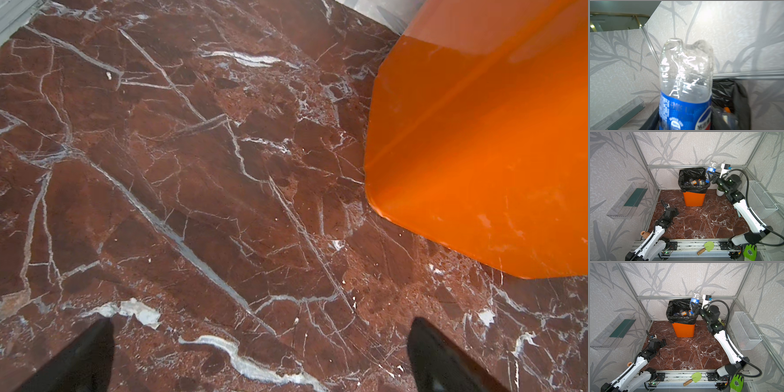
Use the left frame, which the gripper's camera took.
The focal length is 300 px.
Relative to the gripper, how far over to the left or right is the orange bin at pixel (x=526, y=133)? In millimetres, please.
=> Around 165 mm right.
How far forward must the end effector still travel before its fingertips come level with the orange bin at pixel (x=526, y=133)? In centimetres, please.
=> 10.7 cm or so.
